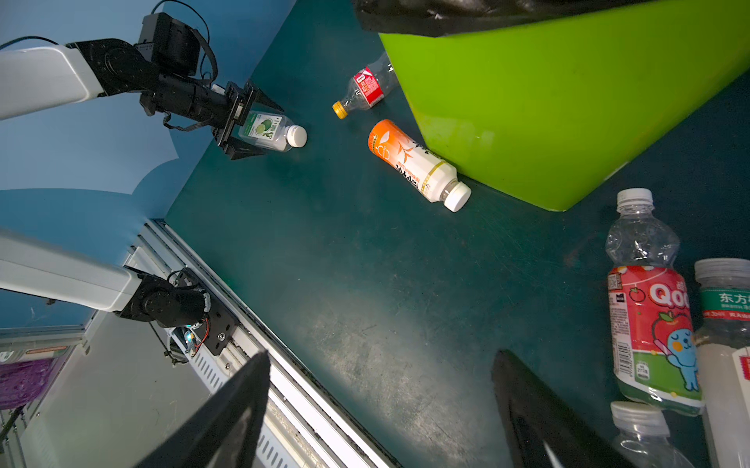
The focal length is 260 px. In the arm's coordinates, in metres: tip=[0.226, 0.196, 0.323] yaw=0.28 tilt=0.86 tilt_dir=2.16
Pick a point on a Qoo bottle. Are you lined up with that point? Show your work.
Qoo bottle: at (653, 332)
Where the gripper would land, going straight down: (448, 327)
Error right in the picture ≈ 0.198 m
Error up in the picture ≈ -0.001 m
Picture right, in the arm's axes = (cos(yaw), sin(yaw)) = (cos(0.28), sin(0.28)) = (0.961, 0.276)
Picture up, in the arm's axes = (-sin(yaw), cos(yaw)) = (-0.276, 0.961)
Move = error right × picture right + error up × picture up = 0.198 × (0.961, 0.276) + (-0.001) × (-0.276, 0.961) = (0.191, 0.054) m
New position = tip + move = (0.226, 0.196) + (0.191, 0.054) = (0.417, 0.250) m
Length of the move = √(0.191² + 0.054²) = 0.198 m
Lined up (within 0.02 m)? 0.198 ≥ 0.02, so no
